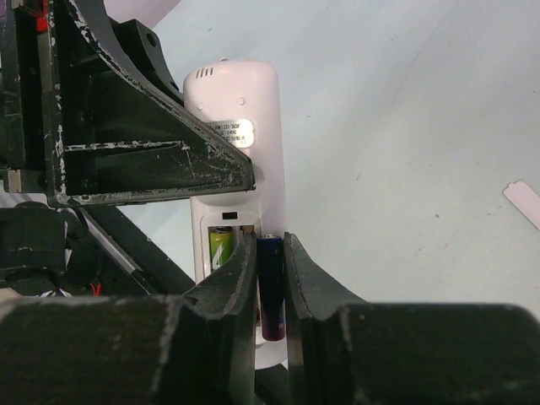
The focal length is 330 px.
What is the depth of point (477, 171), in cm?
40.1
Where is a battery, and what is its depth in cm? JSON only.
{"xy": [268, 245], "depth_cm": 13.0}
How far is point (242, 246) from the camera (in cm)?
12.4
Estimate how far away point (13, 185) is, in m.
0.137
